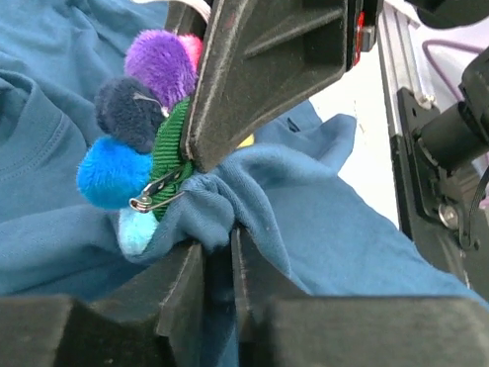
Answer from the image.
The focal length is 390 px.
Say how far the tool tip is from the garment seen at <24, 52>.
About 20.4cm from the garment seen at <24, 52>.
